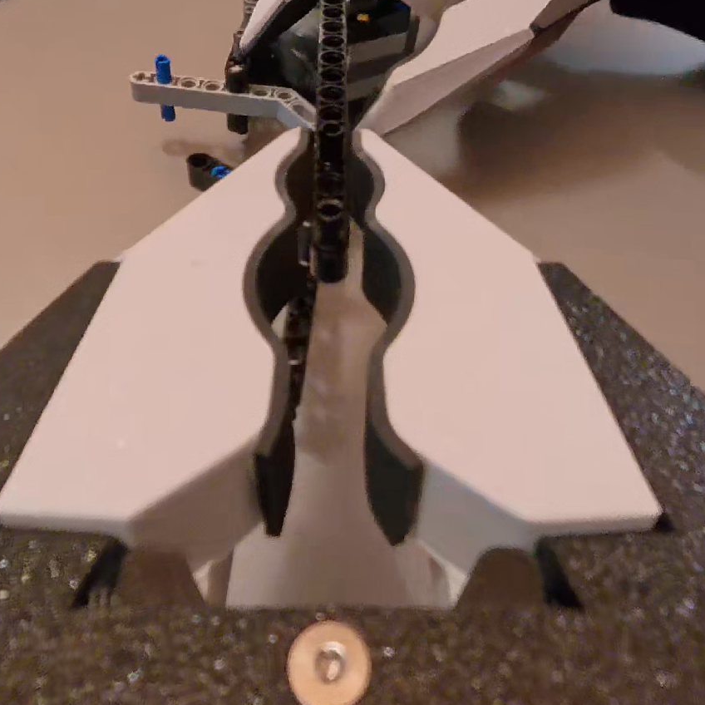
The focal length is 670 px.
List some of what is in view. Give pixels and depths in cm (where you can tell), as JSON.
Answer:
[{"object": "light grey beam", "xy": [219, 92], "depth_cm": 20.0}, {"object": "long black beam", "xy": [329, 126]}]

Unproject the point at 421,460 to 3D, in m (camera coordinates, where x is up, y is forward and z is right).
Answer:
(-0.010, 0.074, 0.007)

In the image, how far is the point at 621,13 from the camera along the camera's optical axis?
0.871 ft

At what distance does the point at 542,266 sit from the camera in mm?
97

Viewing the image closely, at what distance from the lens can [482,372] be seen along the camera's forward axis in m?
0.08

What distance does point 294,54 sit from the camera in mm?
198

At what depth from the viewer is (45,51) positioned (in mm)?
244

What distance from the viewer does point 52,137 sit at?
227 mm

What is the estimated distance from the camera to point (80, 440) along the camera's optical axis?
0.243 feet

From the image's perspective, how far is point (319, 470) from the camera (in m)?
0.19

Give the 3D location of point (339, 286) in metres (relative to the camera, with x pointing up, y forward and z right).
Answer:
(0.023, 0.216, -0.005)
